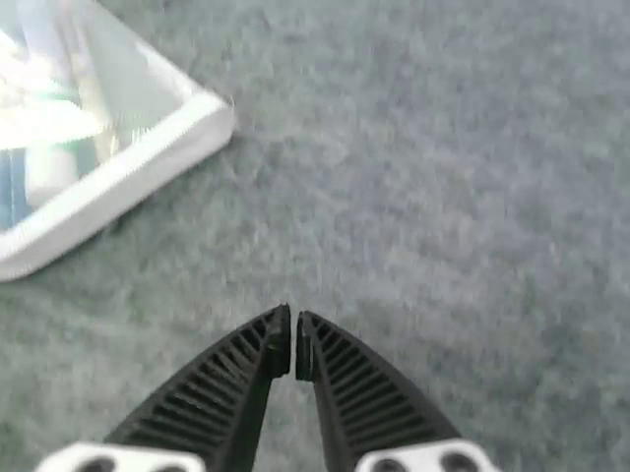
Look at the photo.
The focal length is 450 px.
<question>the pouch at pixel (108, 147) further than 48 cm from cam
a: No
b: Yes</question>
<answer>a</answer>
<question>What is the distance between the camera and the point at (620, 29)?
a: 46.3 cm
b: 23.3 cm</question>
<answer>b</answer>
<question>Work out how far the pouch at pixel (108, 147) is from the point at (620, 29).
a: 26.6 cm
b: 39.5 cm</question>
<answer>a</answer>
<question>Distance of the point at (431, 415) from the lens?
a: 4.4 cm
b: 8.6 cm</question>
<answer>b</answer>
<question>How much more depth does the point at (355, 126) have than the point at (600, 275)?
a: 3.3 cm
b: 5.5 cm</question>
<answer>a</answer>
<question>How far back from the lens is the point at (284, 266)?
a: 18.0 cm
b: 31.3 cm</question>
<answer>a</answer>
